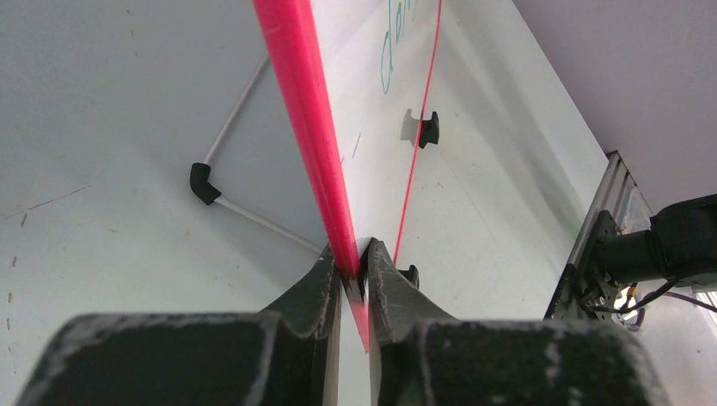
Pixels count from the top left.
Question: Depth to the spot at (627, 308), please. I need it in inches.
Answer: 19.3 in

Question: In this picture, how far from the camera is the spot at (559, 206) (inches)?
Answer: 19.6 in

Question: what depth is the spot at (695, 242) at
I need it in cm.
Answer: 39.3 cm

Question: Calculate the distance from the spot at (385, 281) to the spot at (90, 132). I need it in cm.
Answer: 19.1 cm

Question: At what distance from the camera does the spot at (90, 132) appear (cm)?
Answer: 19.8 cm

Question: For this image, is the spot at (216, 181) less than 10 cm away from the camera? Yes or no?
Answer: no

